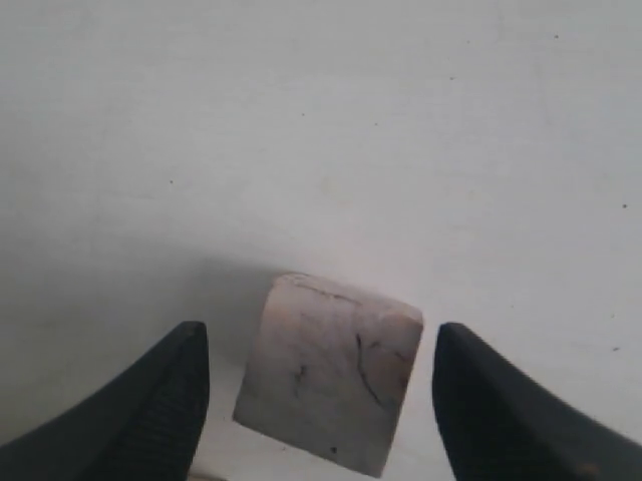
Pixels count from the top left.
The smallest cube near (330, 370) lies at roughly 4.7 inches from the camera.
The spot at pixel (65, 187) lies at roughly 7.1 inches from the camera.
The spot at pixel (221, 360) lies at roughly 6.6 inches from the camera.
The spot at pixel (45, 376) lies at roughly 6.9 inches from the camera.
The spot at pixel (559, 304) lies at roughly 6.0 inches from the camera.
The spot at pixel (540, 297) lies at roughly 6.1 inches from the camera.
